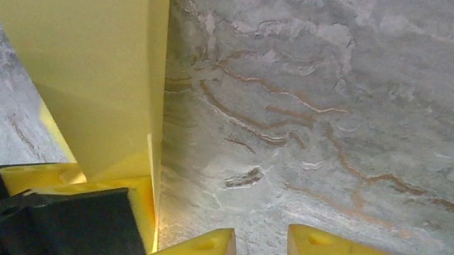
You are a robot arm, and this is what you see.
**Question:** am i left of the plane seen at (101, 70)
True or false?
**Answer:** False.

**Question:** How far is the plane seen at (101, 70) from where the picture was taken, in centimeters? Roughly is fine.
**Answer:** It's roughly 18 centimetres from the lens.

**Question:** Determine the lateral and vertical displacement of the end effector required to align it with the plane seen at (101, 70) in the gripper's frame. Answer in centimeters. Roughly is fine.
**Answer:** Go 9 centimetres left and 2 centimetres up.

